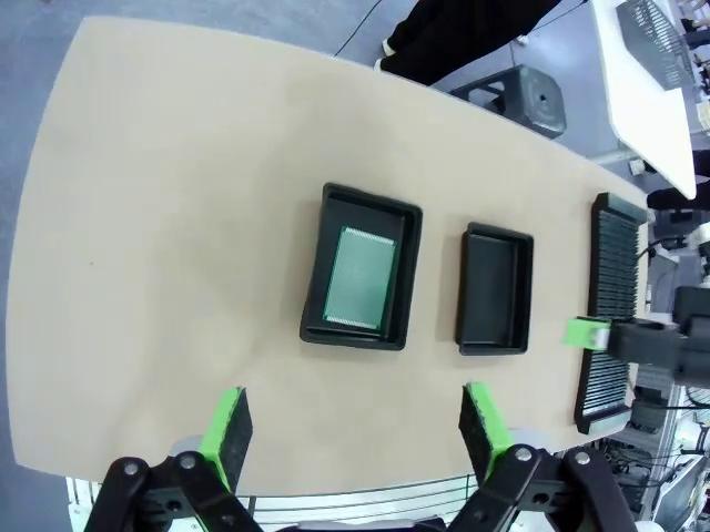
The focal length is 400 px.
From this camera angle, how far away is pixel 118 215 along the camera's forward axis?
39.7 cm

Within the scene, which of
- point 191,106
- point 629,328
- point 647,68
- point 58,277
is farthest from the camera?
point 647,68

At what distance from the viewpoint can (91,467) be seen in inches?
14.66

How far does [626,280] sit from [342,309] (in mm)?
638

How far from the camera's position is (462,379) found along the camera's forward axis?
57.2 cm

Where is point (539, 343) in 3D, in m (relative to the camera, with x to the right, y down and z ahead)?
(0.319, 0.125, 0.637)

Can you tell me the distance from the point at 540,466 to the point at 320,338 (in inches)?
14.93

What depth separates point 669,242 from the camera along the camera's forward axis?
244.8 cm

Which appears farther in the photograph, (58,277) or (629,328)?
(58,277)

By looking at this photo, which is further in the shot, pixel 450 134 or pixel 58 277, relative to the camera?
pixel 450 134

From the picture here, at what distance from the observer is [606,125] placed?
215.9 centimetres

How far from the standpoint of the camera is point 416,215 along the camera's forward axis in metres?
0.512

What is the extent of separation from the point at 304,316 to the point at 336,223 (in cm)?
12.6

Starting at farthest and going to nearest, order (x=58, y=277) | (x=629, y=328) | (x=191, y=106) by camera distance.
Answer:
(x=191, y=106) → (x=58, y=277) → (x=629, y=328)

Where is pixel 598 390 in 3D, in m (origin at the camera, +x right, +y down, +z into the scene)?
(0.495, 0.244, 0.685)

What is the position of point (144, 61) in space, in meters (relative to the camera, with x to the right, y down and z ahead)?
(-0.264, -0.262, 0.402)

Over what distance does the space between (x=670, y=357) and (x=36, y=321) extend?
63.0 cm

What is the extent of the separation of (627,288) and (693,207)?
7.570 ft

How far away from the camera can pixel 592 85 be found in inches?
83.95

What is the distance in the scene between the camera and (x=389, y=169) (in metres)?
0.528

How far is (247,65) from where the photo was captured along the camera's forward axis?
45.4 cm

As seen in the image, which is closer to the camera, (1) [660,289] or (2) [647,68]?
(2) [647,68]

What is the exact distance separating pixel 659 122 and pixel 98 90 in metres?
1.354
